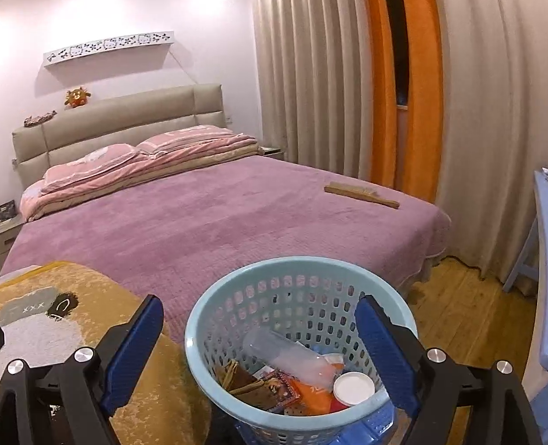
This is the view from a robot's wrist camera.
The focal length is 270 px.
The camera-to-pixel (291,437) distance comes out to 0.25 metres.
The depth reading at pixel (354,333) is 0.40 metres.
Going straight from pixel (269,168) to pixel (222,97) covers 1.38 metres.
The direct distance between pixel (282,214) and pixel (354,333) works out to 0.65 metres.
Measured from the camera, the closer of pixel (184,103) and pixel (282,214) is pixel (282,214).
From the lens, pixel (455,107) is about 1.22 metres away.
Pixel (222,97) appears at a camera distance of 2.52 metres.
